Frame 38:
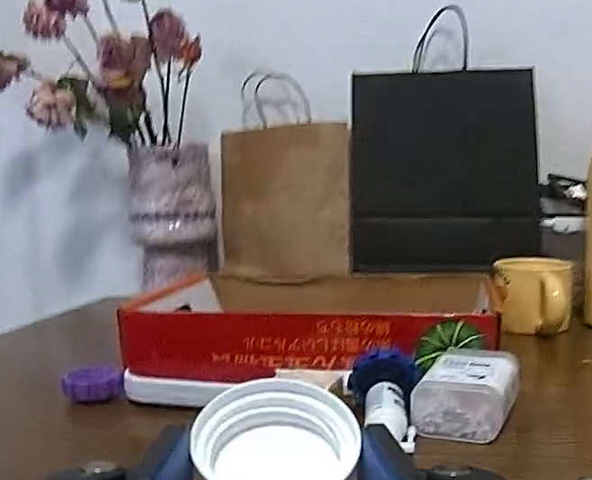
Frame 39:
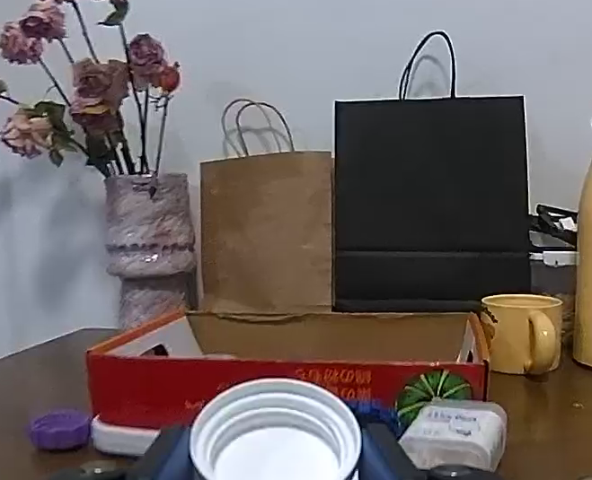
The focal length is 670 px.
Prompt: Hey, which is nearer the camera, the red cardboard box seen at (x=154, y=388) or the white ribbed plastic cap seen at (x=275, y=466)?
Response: the white ribbed plastic cap

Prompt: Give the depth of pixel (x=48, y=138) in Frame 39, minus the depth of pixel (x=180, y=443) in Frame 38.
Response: 29.7 inches

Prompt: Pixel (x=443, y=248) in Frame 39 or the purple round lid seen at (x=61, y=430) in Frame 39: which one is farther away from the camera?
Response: pixel (x=443, y=248) in Frame 39

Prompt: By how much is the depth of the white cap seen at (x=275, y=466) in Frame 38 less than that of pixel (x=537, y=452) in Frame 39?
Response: 13.4 inches

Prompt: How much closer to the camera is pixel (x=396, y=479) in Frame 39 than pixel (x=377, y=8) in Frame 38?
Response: 34.1 inches

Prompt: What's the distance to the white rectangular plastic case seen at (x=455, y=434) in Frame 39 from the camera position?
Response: 16.1 inches

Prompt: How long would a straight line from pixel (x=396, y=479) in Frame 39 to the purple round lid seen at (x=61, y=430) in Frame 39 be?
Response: 17.7 inches

